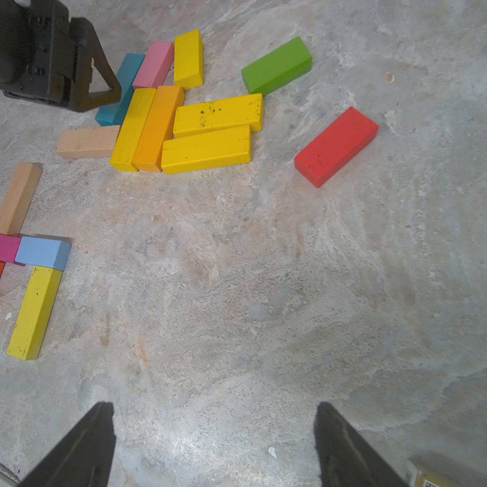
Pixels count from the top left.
distance from the blue block at pixel (113, 112) to the yellow block at pixel (45, 278) = 19 cm
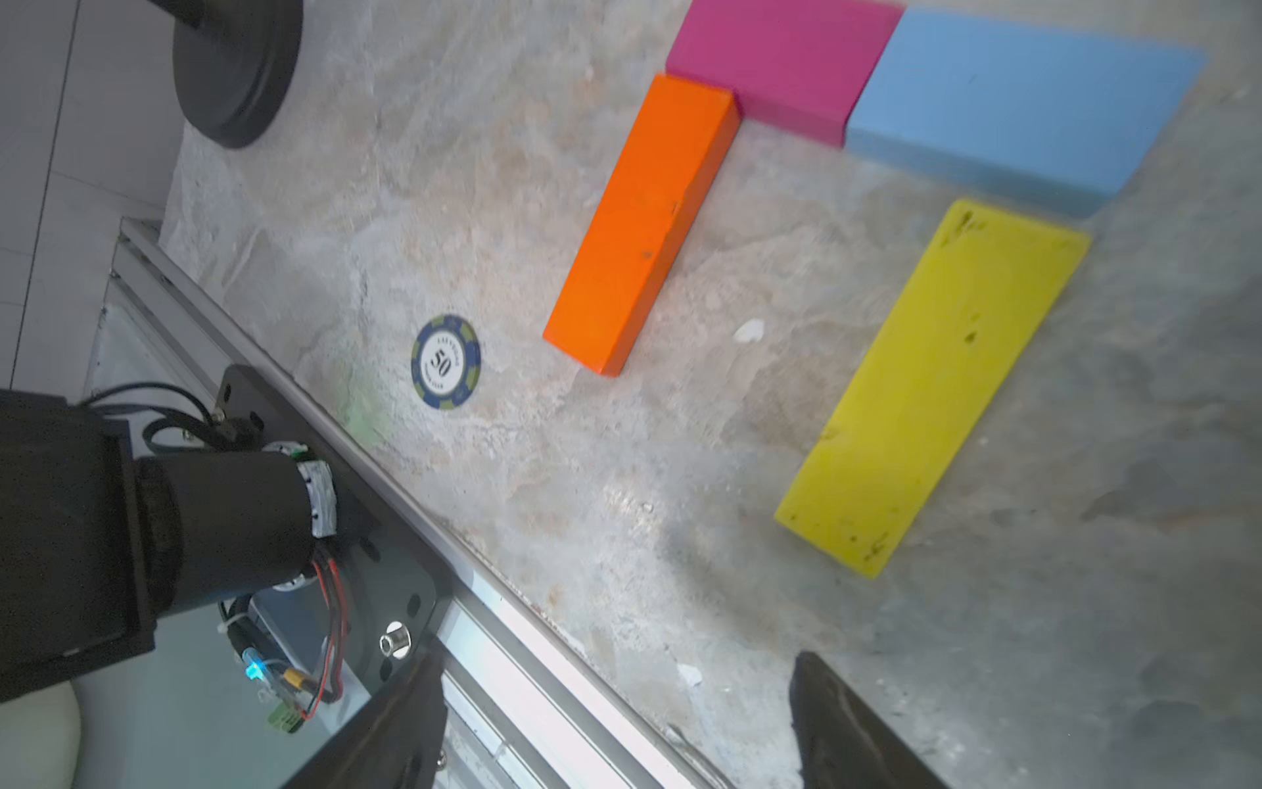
distance from the magenta block at pixel (791, 53) to the long orange block at pixel (690, 119) = 3 cm
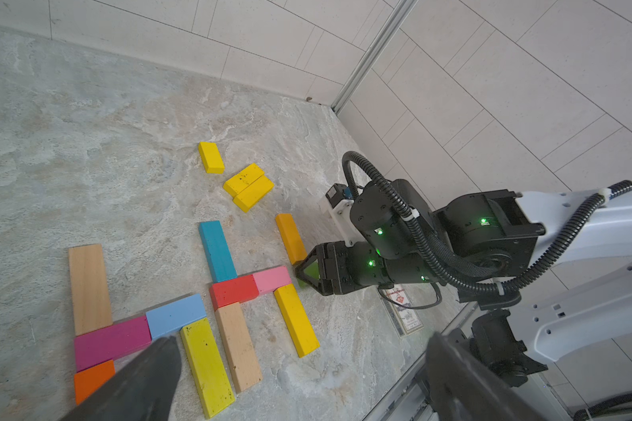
distance from the pink block at pixel (117, 340) to the orange block at pixel (91, 378) = 3 cm
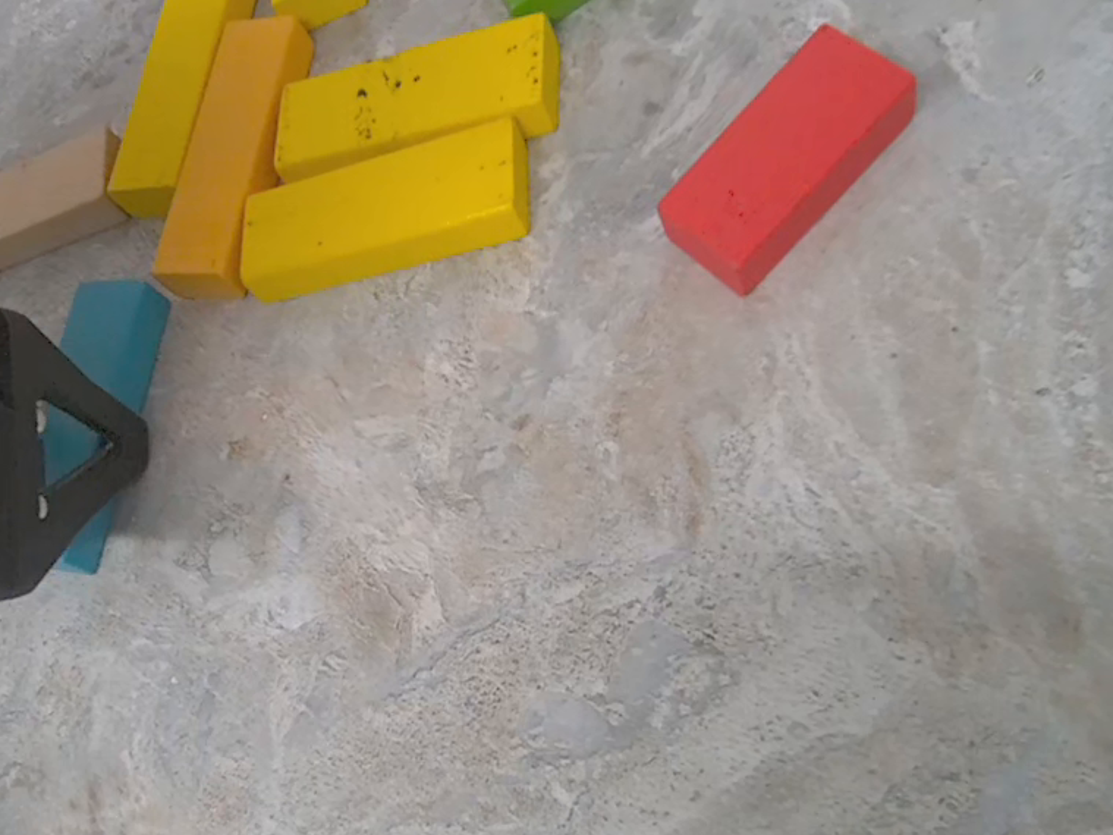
distance from the red block at pixel (829, 115) to the light-blue block at pixel (115, 323) = 22 cm
